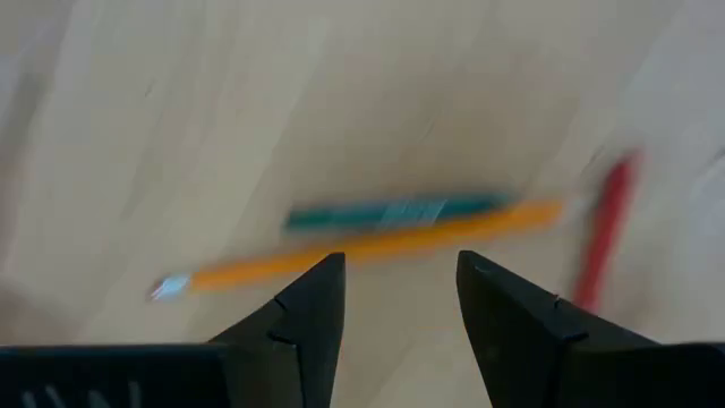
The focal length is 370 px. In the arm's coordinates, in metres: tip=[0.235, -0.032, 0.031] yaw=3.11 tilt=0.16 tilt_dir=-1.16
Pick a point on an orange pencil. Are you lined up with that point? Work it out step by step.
Orange pencil: pixel (364, 245)
Where the gripper would land: (398, 232)
Error right in the picture ~ -0.014 m
Error up in the picture ~ -0.006 m
Picture right, in the arm's axes = (cos(yaw), sin(yaw)) = (cos(3.11), sin(3.11)) = (-1.000, 0.032)
Picture up, in the arm's axes = (-sin(yaw), cos(yaw)) = (-0.032, -1.000)
Move = error right * picture right + error up * picture up = -0.014 * (-1.000, 0.032) + (-0.006) * (-0.032, -1.000) = (0.014, 0.006) m
Target = tip + move = (0.235, -0.032) + (0.014, 0.006) = (0.249, -0.026) m
Length of the move = sqrt(0.014**2 + 0.006**2) = 0.015 m
Lined up (within 0.02 m)? 0.015 < 0.02, so yes
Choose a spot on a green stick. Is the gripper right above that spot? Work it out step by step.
Green stick: pixel (397, 212)
Where the gripper would land: (398, 232)
Error right in the picture ~ 0.000 m
Error up in the picture ~ 0.008 m
Picture right, in the arm's axes = (cos(yaw), sin(yaw)) = (cos(3.11), sin(3.11)) = (-1.000, 0.032)
Picture up, in the arm's axes = (-sin(yaw), cos(yaw)) = (-0.032, -1.000)
Move = error right * picture right + error up * picture up = 0.000 * (-1.000, 0.032) + 0.008 * (-0.032, -1.000) = (0.000, -0.008) m
Target = tip + move = (0.235, -0.032) + (0.000, -0.008) = (0.235, -0.040) m
Length of the move = sqrt(0.000**2 + (-0.008)**2) = 0.008 m
Lined up (within 0.02 m)? 0.008 < 0.02, so yes
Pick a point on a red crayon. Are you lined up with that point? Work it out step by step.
Red crayon: pixel (605, 221)
Where the gripper would land: (398, 232)
Error right in the picture ~ 0.082 m
Error up in the picture ~ 0.006 m
Picture right, in the arm's axes = (cos(yaw), sin(yaw)) = (cos(3.11), sin(3.11)) = (-1.000, 0.032)
Picture up, in the arm's axes = (-sin(yaw), cos(yaw)) = (-0.032, -1.000)
Move = error right * picture right + error up * picture up = 0.082 * (-1.000, 0.032) + 0.006 * (-0.032, -1.000) = (-0.082, -0.003) m
Target = tip + move = (0.235, -0.032) + (-0.082, -0.003) = (0.153, -0.035) m
Length of the move = sqrt((-0.082)**2 + (-0.003)**2) = 0.082 m
Lined up (within 0.02 m)? 0.082 >= 0.02, so no
